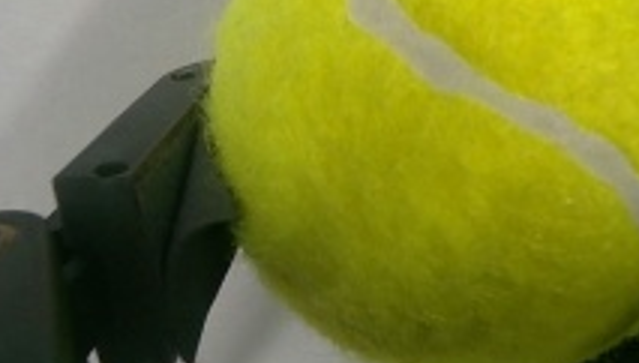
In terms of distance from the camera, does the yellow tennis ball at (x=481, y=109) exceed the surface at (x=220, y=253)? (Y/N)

N.

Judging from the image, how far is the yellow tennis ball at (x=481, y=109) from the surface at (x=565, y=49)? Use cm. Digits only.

1.1

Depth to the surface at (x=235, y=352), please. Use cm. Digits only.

16.8

